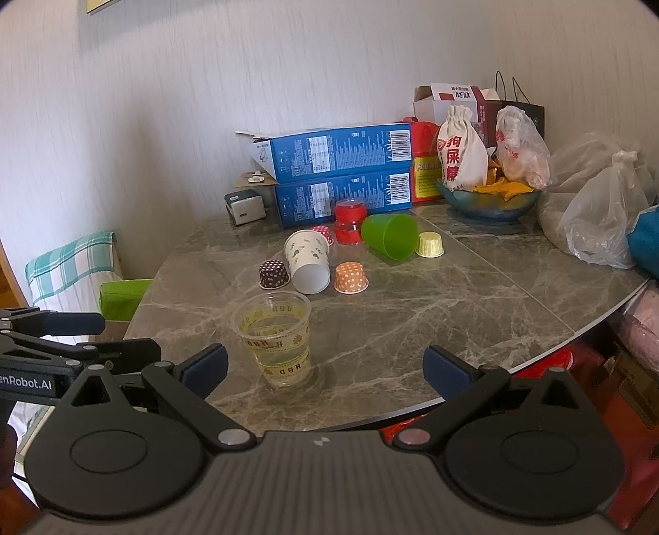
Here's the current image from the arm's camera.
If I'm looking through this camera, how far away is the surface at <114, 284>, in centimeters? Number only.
57.2
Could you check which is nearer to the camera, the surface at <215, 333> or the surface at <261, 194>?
surface at <215, 333>
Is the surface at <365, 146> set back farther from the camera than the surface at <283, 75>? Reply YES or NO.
NO
